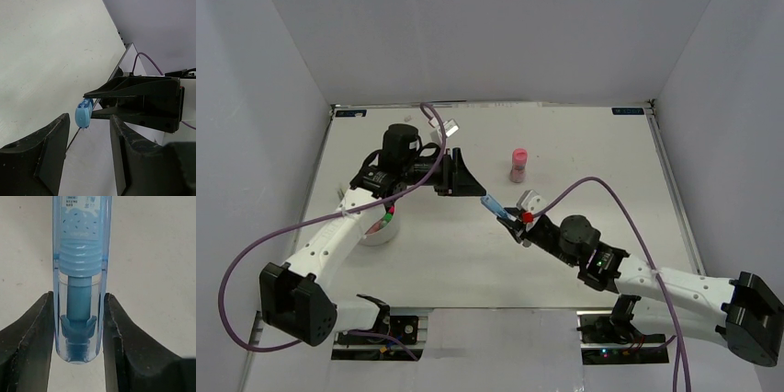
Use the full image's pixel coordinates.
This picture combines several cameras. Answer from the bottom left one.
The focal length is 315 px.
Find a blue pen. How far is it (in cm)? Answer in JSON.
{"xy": [79, 246], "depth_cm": 13.5}
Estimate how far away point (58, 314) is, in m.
0.139
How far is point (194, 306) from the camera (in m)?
0.404
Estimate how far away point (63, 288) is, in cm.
13.8
